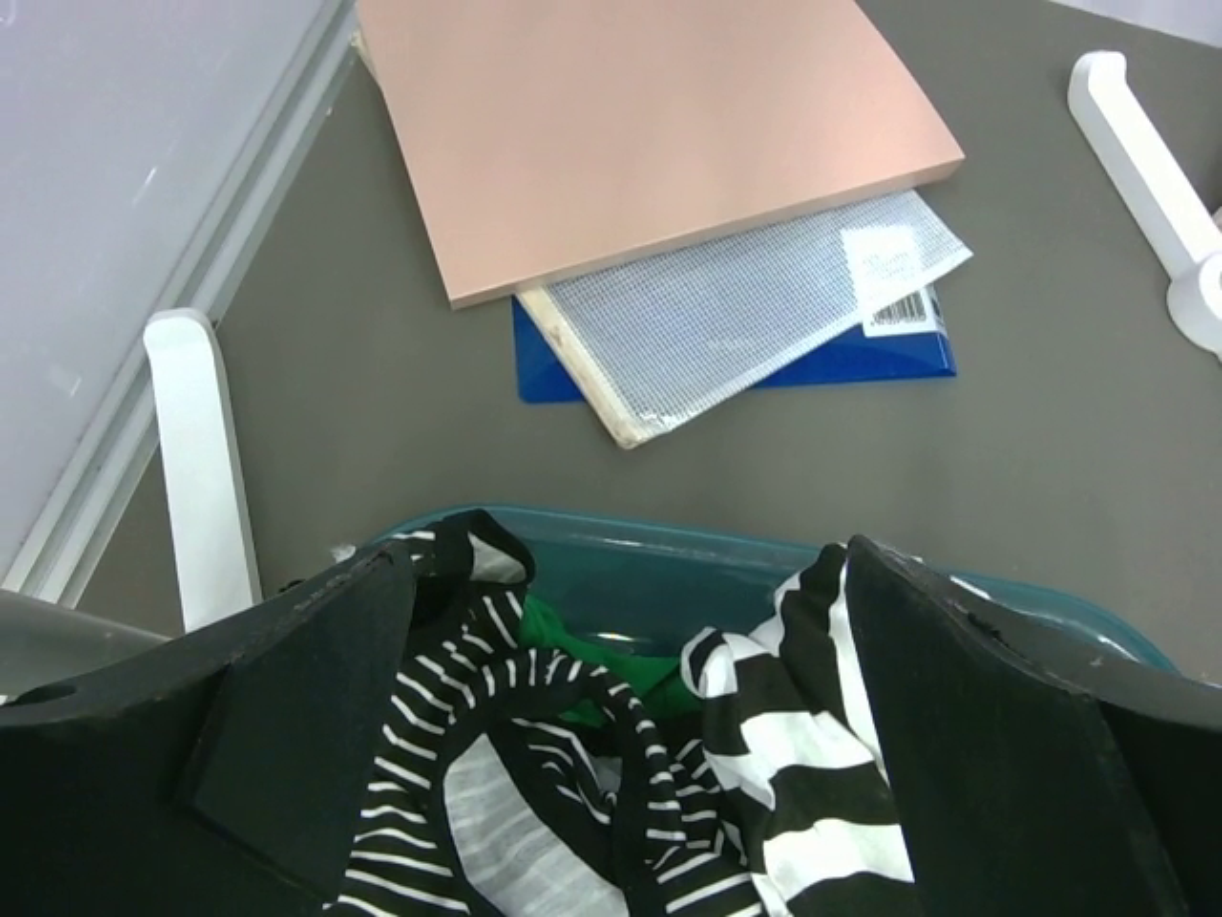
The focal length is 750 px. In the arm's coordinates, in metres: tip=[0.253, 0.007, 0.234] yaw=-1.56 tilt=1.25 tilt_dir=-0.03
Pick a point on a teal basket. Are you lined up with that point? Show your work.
Teal basket: at (634, 587)
Spot straight below the gripper: (585, 651)
Error right in the picture ≈ 0.021 m
Error up in the picture ≈ 0.028 m
Picture right, in the arm's axes = (cos(yaw), sin(yaw)) = (cos(-1.56), sin(-1.56)) = (0.011, -1.000)
Picture up, in the arm's axes = (-sin(yaw), cos(yaw)) = (1.000, 0.011)
Move = error right * picture right + error up * picture up = 0.021 * (0.011, -1.000) + 0.028 * (1.000, 0.011) = (0.028, -0.021) m
Goal = tip + move = (0.253, 0.007) + (0.028, -0.021) = (0.281, -0.014) m
Distance to move = sqrt(0.028^2 + (-0.021)^2) = 0.035 m
Lined up (within 0.02 m)? 0.035 >= 0.02, so no
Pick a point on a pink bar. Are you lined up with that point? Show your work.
Pink bar: at (583, 134)
Spot straight below the gripper: (585, 651)
Error right in the picture ≈ -0.005 m
Error up in the picture ≈ 0.290 m
Picture right, in the arm's axes = (cos(yaw), sin(yaw)) = (cos(-1.56), sin(-1.56)) = (0.011, -1.000)
Picture up, in the arm's axes = (-sin(yaw), cos(yaw)) = (1.000, 0.011)
Move = error right * picture right + error up * picture up = -0.005 * (0.011, -1.000) + 0.290 * (1.000, 0.011) = (0.290, 0.008) m
Goal = tip + move = (0.253, 0.007) + (0.290, 0.008) = (0.543, 0.015) m
Distance to move = sqrt(0.290^2 + 0.008^2) = 0.290 m
Lined up (within 0.02 m)? 0.290 >= 0.02, so no
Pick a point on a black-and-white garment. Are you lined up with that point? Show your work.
Black-and-white garment: at (791, 740)
Spot straight below the gripper: (585, 651)
Error right in the picture ≈ 0.064 m
Error up in the picture ≈ -0.034 m
Picture right, in the arm's axes = (cos(yaw), sin(yaw)) = (cos(-1.56), sin(-1.56)) = (0.011, -1.000)
Picture up, in the arm's axes = (-sin(yaw), cos(yaw)) = (1.000, 0.011)
Move = error right * picture right + error up * picture up = 0.064 * (0.011, -1.000) + (-0.034) * (1.000, 0.011) = (-0.033, -0.064) m
Goal = tip + move = (0.253, 0.007) + (-0.033, -0.064) = (0.220, -0.057) m
Distance to move = sqrt((-0.033)^2 + (-0.064)^2) = 0.072 m
Lined up (within 0.02 m)? 0.072 >= 0.02, so no
